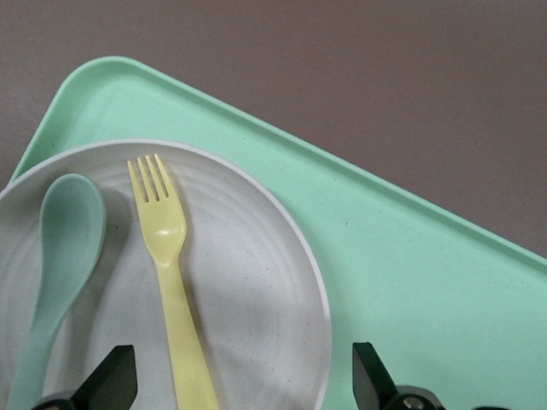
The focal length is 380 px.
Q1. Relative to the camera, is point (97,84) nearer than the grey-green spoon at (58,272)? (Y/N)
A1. N

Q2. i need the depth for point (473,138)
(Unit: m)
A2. 0.215 m

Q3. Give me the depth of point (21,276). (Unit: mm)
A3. 193 mm

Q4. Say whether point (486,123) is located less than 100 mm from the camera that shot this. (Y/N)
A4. N

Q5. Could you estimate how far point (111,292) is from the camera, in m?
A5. 0.202 m

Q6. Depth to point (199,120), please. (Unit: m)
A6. 0.218 m

